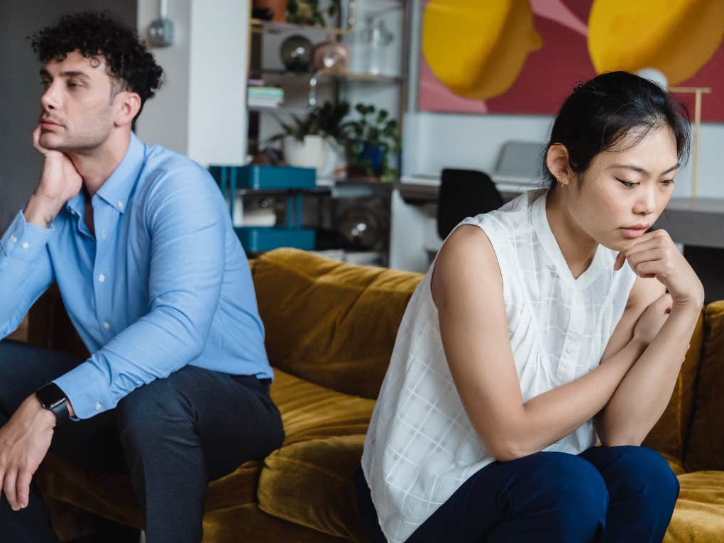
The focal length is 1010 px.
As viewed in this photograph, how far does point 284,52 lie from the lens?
524 centimetres

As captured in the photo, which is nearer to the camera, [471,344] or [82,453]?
[471,344]

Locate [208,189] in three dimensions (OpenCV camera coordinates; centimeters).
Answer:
(-28, -15, 185)

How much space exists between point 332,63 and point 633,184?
4.10 m

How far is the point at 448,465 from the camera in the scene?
55.5 inches

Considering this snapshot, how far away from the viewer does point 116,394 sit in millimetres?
1620

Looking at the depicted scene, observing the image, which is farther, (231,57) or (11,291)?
(231,57)

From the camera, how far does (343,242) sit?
16.8 ft

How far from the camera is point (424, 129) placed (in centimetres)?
572

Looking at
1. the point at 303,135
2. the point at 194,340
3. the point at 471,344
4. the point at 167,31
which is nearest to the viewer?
the point at 471,344

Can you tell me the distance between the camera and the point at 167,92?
4.41m

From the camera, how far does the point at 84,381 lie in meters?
1.60

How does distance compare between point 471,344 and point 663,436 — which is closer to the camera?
point 471,344

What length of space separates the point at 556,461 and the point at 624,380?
0.64 feet

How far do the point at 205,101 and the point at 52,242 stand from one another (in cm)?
253

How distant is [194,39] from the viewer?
4.29m

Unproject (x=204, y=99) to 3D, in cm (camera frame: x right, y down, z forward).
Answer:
(-68, -75, 437)

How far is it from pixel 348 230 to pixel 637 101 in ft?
13.5

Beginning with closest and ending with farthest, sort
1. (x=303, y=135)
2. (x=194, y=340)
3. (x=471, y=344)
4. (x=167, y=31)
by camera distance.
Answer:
(x=471, y=344)
(x=194, y=340)
(x=167, y=31)
(x=303, y=135)

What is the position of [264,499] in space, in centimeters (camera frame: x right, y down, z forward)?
(-18, 41, 183)

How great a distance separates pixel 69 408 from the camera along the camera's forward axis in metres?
1.60

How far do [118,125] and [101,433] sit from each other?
1.89 ft

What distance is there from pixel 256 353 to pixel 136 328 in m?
0.33
